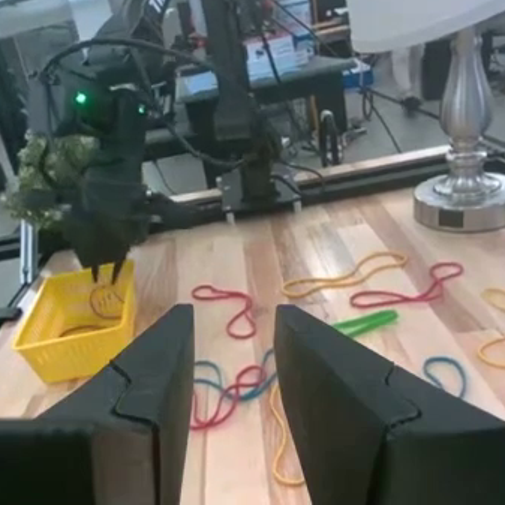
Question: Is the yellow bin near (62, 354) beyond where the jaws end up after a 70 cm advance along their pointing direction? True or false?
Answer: false

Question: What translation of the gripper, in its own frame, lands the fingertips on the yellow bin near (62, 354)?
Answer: 0.132 m to the left, 0.208 m down, 0.296 m forward

